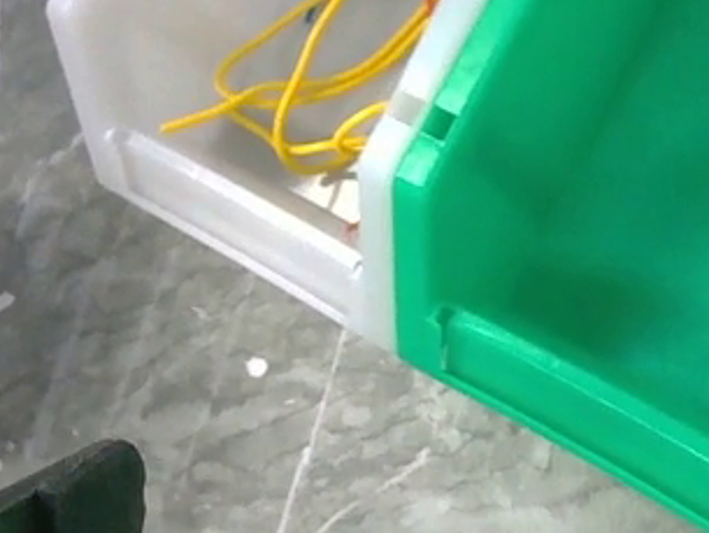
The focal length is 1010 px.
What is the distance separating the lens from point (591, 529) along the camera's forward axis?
27.7cm

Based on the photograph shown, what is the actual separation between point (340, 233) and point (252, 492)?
8.8cm

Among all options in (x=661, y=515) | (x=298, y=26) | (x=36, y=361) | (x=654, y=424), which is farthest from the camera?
(x=36, y=361)

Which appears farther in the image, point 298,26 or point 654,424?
point 298,26

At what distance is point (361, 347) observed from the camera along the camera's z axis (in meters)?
0.320

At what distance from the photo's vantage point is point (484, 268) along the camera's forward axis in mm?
272

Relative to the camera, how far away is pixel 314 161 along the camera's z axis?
33.5 centimetres

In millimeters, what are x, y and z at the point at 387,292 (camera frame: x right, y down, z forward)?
(9, 7, 264)

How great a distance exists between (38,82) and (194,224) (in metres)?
0.124

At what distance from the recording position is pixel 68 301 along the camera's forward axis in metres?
0.375

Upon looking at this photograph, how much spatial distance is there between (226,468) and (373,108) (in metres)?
0.125

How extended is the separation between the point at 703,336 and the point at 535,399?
5.6 centimetres

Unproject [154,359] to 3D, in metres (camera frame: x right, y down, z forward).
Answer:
(-0.067, 0.032, 0.354)

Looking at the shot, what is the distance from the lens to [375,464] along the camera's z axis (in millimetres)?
310

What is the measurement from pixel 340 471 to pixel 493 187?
11.0 centimetres

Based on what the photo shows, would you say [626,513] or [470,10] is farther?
[626,513]

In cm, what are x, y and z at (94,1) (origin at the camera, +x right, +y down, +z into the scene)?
(-7.0, -7.2, 29.2)

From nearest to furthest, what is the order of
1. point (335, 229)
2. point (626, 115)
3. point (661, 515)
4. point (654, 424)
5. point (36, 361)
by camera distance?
point (654, 424), point (661, 515), point (626, 115), point (335, 229), point (36, 361)

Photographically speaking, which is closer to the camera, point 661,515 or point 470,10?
point 470,10

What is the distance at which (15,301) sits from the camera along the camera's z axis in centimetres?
38.6

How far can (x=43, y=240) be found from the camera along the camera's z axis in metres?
0.386

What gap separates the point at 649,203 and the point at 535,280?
0.130 feet

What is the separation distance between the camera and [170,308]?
1.165ft
